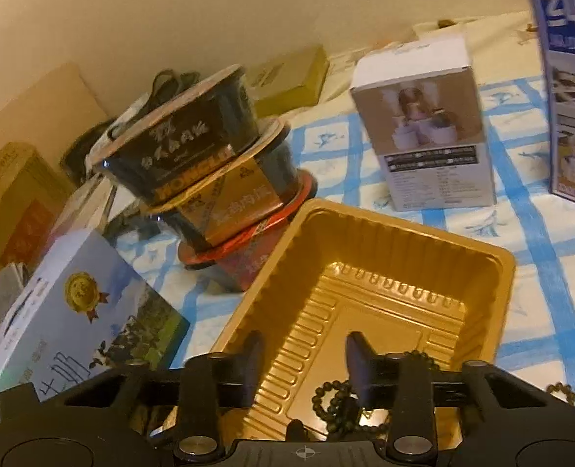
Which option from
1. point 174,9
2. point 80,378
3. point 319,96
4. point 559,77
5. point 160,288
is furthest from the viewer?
point 174,9

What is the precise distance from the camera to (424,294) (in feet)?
1.137

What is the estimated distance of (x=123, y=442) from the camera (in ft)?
0.172

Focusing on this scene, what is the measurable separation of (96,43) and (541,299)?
153.3 cm

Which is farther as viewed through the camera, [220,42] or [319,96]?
[220,42]

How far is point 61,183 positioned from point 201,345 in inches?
30.25

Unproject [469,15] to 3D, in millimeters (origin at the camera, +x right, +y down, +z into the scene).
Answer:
(554, -691, 891)

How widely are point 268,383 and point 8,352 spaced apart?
0.936 ft

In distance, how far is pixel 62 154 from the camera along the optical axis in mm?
1152

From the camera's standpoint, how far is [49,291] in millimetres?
338

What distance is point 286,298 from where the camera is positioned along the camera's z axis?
13.84 inches

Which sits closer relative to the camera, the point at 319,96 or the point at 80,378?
the point at 80,378

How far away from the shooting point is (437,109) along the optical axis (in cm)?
34.1

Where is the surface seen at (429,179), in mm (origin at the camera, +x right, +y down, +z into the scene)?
(167, -66, 410)

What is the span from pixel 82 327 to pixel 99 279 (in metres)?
0.061

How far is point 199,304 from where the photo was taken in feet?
1.712

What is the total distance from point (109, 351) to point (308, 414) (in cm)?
25.4

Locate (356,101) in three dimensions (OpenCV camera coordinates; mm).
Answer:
(73, -145, 376)

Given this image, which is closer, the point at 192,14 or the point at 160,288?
the point at 160,288

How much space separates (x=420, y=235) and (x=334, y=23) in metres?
0.965

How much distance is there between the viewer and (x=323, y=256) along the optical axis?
15.39 inches

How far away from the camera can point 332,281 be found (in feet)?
1.261

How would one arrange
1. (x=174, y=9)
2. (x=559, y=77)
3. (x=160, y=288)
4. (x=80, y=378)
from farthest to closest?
(x=174, y=9), (x=160, y=288), (x=80, y=378), (x=559, y=77)
